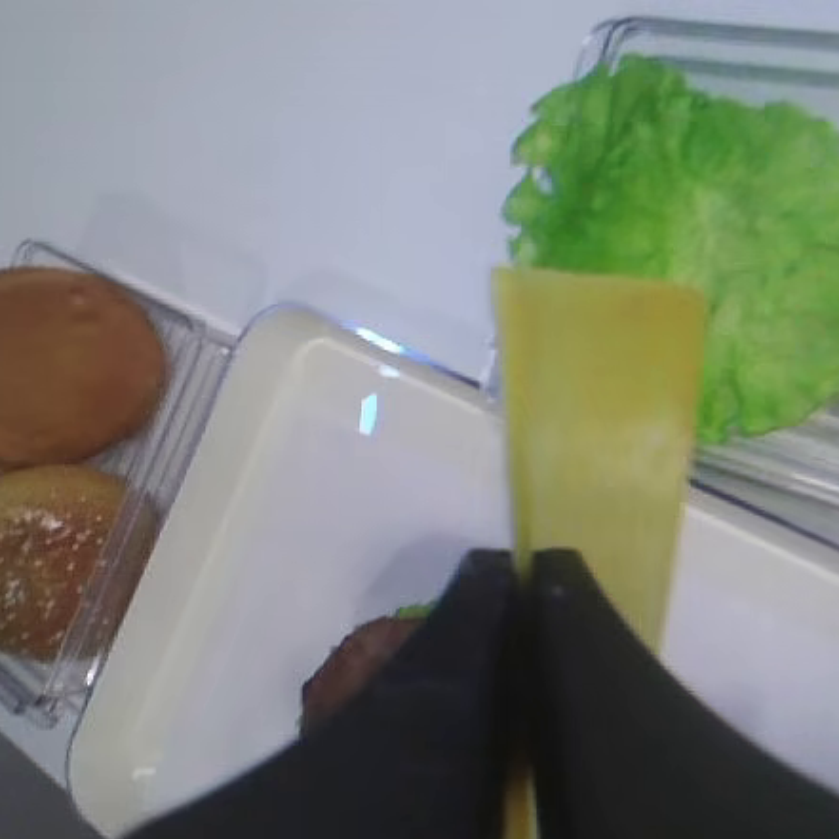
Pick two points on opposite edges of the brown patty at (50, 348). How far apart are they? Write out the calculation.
Real span ≈ 8.9 cm
Endpoints: (50, 269), (50, 461)
Span in the image = 461 − 269 = 192 px
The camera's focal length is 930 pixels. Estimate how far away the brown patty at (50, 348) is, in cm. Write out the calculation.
Depth = focal length × real span / span in the image = 930 × 8.9 / 192 = 43.1 cm
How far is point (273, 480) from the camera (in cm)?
43.1
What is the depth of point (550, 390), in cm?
15.1
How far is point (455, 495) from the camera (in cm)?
38.5
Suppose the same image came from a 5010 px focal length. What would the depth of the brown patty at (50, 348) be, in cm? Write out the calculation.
Depth = focal length × real span / span in the image = 5010 × 8.9 / 192 = 232.2 cm
